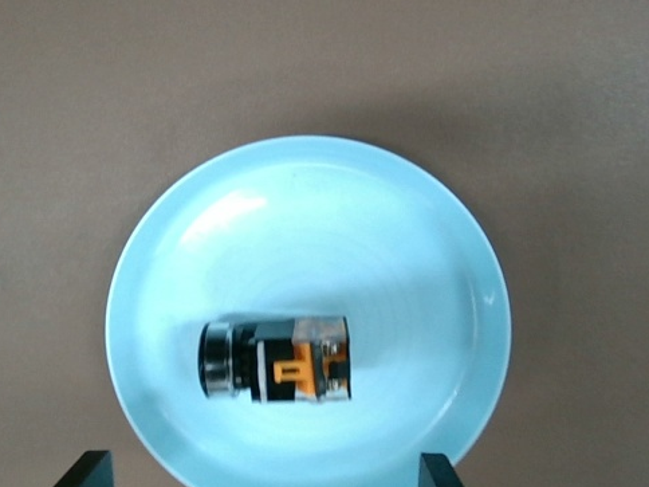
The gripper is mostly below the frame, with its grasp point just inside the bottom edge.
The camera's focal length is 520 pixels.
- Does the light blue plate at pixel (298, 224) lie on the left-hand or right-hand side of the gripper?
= right
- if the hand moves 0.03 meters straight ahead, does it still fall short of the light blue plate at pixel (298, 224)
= yes
